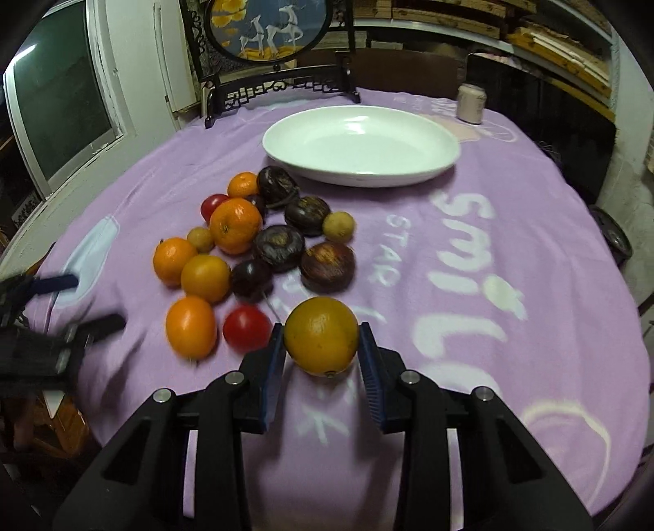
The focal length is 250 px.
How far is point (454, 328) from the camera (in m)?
0.14
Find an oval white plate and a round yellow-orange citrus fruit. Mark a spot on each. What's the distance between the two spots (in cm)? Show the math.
Oval white plate: at (443, 141), depth ~ 28.7 cm
Round yellow-orange citrus fruit: at (321, 334), depth ~ 10.2 cm
Gap in the image plane ~ 26.0 cm
Depth gap = 28.7 - 10.2 = 18.5 cm
Straight-line distance = sqrt(gap in the image plane**2 + depth gap**2) = sqrt(26.0**2 + 18.5**2) = 31.9 cm
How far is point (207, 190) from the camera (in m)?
0.28
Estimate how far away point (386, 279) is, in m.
0.18
